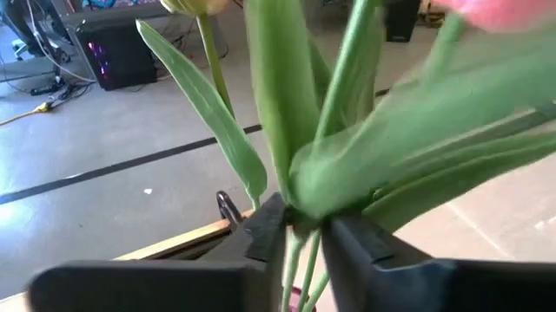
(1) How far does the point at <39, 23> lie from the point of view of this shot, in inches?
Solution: Approx. 102.4 inches.
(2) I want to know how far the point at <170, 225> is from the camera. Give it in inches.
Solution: Approx. 54.7 inches.
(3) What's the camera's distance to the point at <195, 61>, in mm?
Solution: Approx. 2837 millimetres.
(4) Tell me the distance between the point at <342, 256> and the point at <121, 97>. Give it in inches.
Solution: Approx. 105.3 inches.
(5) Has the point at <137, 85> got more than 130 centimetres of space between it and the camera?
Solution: Yes.
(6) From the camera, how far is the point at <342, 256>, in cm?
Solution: Approx. 7.5 centimetres.
